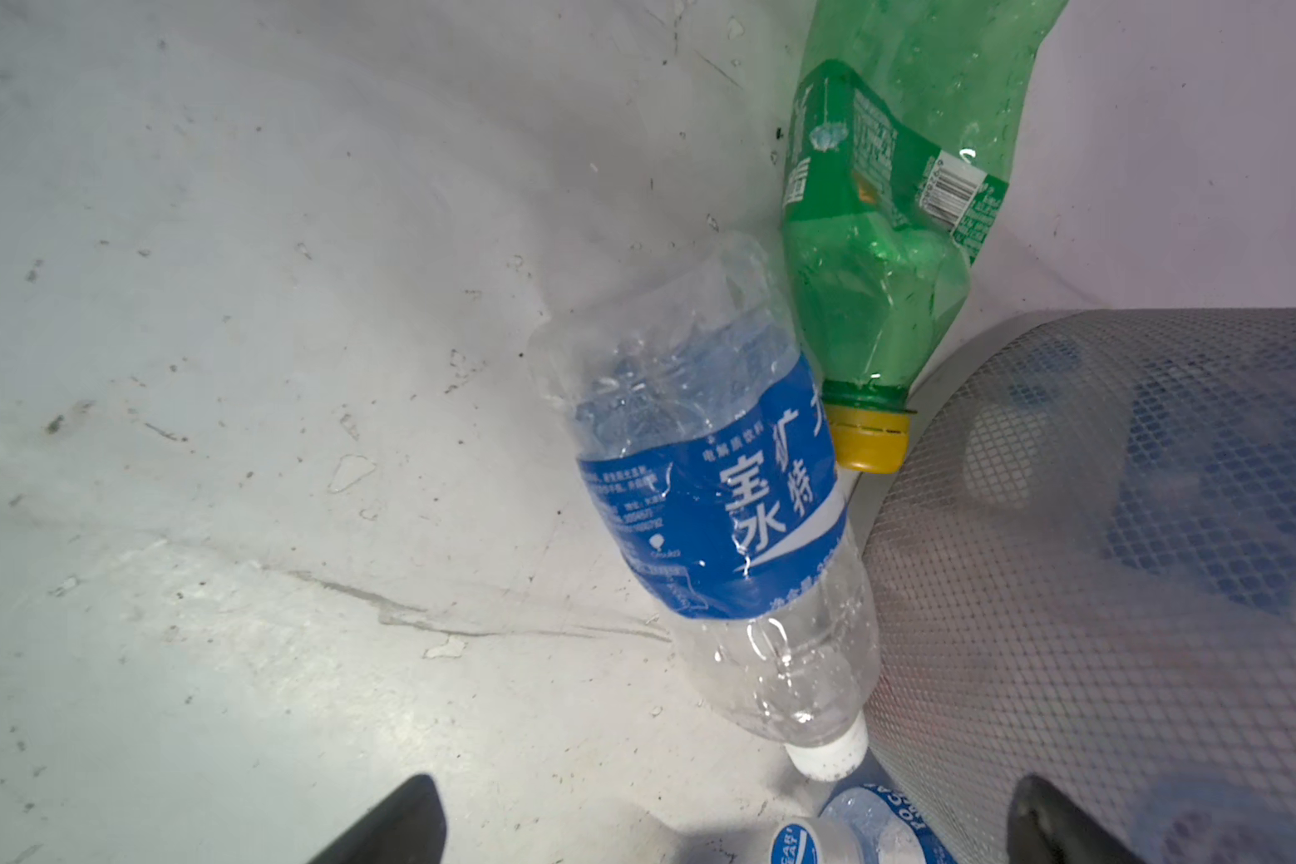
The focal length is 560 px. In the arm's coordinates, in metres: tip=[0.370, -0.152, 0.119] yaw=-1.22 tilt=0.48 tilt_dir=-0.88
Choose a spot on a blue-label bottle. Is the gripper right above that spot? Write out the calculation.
Blue-label bottle: pixel (717, 510)
Going straight down, the gripper lands at: (585, 568)
Error right in the image ≈ 0.016 m
Error up in the image ≈ 0.037 m
Image right, in the arm's axes = (cos(yaw), sin(yaw)) = (cos(-1.22), sin(-1.22)) = (0.344, -0.939)
Image up, in the arm's axes = (-sin(yaw), cos(yaw)) = (0.939, 0.344)
Move = error right × image right + error up × image up = 0.016 × (0.344, -0.939) + 0.037 × (0.939, 0.344) = (0.040, -0.002) m
Goal = tip + move = (0.370, -0.152) + (0.040, -0.002) = (0.410, -0.154) m
Distance to move = √(0.040² + (-0.002)²) = 0.040 m
Lined up (within 0.02 m)? 0.040 ≥ 0.02, so no
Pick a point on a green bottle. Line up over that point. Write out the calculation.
Green bottle: pixel (875, 250)
Going straight down, the gripper lands at: (585, 568)
Error right in the image ≈ 0.070 m
Error up in the image ≈ 0.088 m
Image right, in the arm's axes = (cos(yaw), sin(yaw)) = (cos(-1.22), sin(-1.22)) = (0.344, -0.939)
Image up, in the arm's axes = (-sin(yaw), cos(yaw)) = (0.939, 0.344)
Move = error right × image right + error up × image up = 0.070 × (0.344, -0.939) + 0.088 × (0.939, 0.344) = (0.107, -0.035) m
Goal = tip + move = (0.370, -0.152) + (0.107, -0.035) = (0.477, -0.187) m
Distance to move = √(0.107² + (-0.035)²) = 0.113 m
Lined up before the move (within 0.02 m)? 0.113 ≥ 0.02, so no
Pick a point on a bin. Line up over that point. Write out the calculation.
Bin: pixel (1199, 562)
Going straight down, the gripper lands at: (585, 568)
Error right in the image ≈ 0.106 m
Error up in the image ≈ 0.027 m
Image right, in the arm's axes = (cos(yaw), sin(yaw)) = (cos(-1.22), sin(-1.22)) = (0.344, -0.939)
Image up, in the arm's axes = (-sin(yaw), cos(yaw)) = (0.939, 0.344)
Move = error right × image right + error up × image up = 0.106 × (0.344, -0.939) + 0.027 × (0.939, 0.344) = (0.062, -0.090) m
Goal = tip + move = (0.370, -0.152) + (0.062, -0.090) = (0.432, -0.242) m
Distance to move = √(0.062² + (-0.090)²) = 0.109 m
Lined up before the move (within 0.02 m)? 0.109 ≥ 0.02, so no
